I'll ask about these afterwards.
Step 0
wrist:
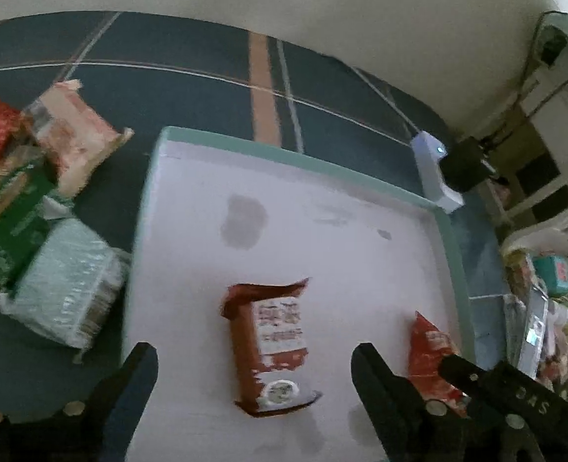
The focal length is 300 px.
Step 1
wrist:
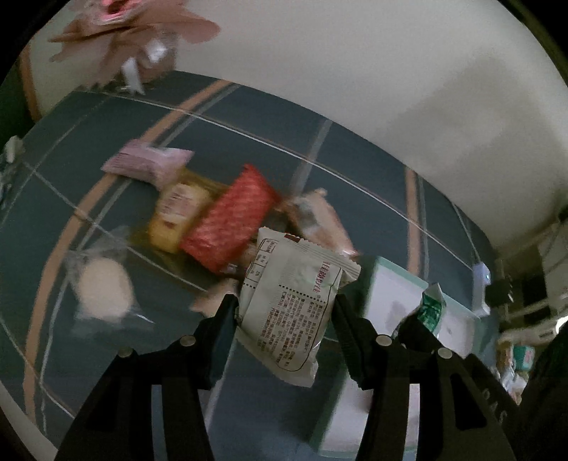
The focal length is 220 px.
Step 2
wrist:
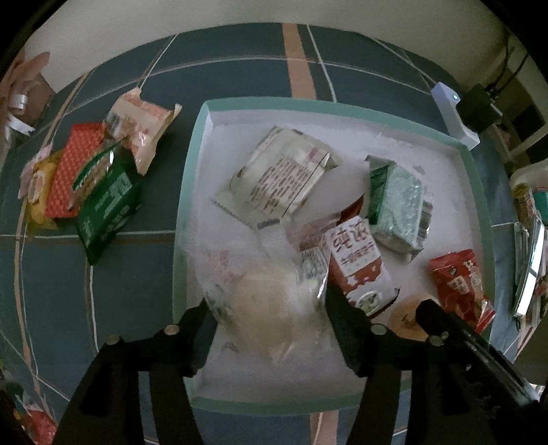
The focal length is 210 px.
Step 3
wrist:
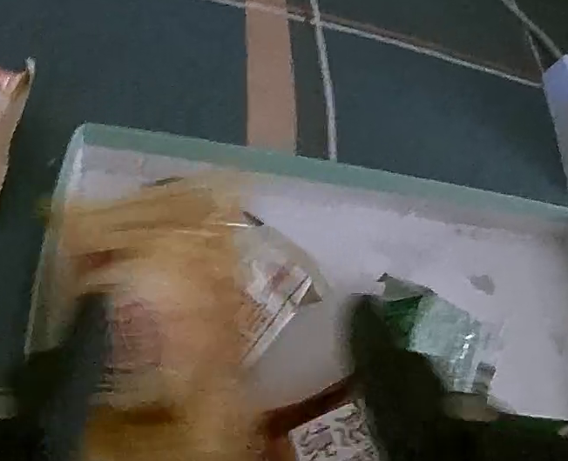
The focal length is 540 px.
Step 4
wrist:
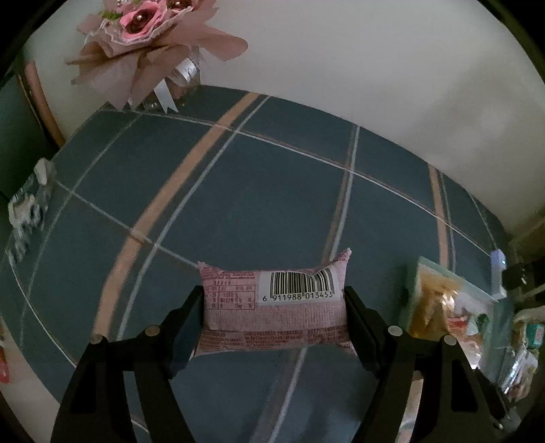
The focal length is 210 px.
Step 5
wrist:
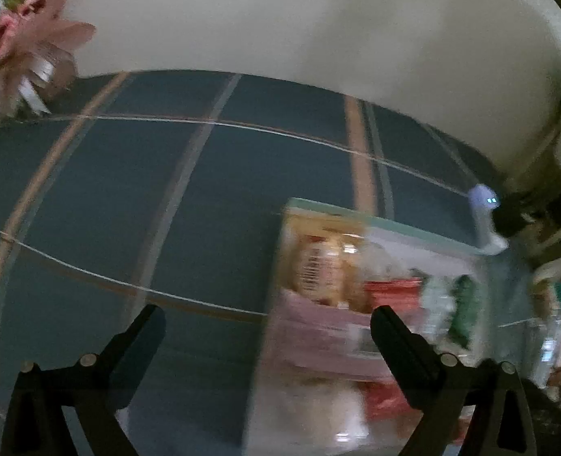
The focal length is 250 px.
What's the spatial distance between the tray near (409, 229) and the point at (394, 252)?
~3.0 centimetres

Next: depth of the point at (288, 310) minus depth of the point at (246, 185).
Just about -11.6 centimetres.

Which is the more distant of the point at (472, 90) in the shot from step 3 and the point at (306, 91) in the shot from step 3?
That would be the point at (472, 90) in the shot from step 3.

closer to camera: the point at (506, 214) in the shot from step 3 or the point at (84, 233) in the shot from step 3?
The point at (84, 233) in the shot from step 3 sits closer.

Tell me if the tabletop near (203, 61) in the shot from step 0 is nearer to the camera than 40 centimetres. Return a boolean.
True

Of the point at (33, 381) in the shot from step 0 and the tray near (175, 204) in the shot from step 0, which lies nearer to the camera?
The point at (33, 381) in the shot from step 0.

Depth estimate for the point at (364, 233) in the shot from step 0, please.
Maybe 27.0 centimetres.

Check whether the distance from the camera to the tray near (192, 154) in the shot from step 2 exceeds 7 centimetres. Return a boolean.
True

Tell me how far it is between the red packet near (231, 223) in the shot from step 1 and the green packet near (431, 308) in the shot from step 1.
That's roughly 19.5 centimetres.

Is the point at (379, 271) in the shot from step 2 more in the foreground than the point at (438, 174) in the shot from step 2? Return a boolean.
True

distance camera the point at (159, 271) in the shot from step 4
Around 21.5 centimetres.

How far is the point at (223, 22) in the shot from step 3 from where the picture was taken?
I'd say 28.4 centimetres.

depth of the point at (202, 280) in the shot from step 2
About 9.4 centimetres from the camera.

